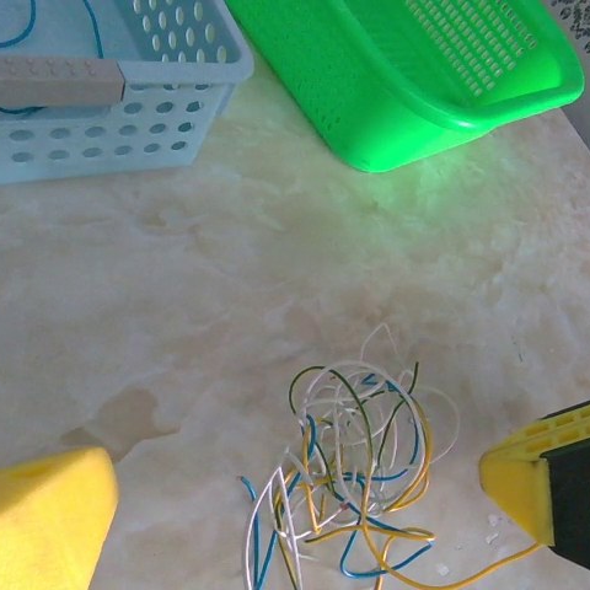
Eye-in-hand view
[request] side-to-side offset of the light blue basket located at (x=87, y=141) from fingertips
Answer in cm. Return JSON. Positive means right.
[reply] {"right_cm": -12.4}
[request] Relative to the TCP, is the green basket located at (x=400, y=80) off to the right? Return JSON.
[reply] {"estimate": true}
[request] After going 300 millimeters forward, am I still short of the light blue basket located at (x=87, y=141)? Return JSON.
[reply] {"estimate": false}
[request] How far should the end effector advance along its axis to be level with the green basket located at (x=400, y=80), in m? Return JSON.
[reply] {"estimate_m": 0.212}
